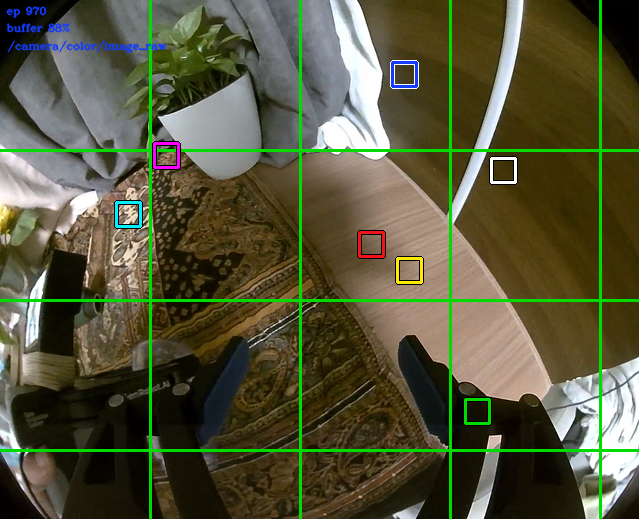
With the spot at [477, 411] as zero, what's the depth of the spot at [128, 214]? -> The additional distance from the camera to the spot at [128, 214], beyond the spot at [477, 411], is 11.9 inches.
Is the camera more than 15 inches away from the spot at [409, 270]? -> no
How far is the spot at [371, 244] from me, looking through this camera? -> Measured from the camera, the spot at [371, 244] is 10.7 inches away.
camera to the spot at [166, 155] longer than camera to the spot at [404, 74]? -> yes
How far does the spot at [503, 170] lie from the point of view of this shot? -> The distance from the camera to the spot at [503, 170] is 6.6 inches.
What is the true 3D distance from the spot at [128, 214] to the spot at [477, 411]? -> The spot at [477, 411] lies at a distance from the spot at [128, 214] of about 21.4 inches.
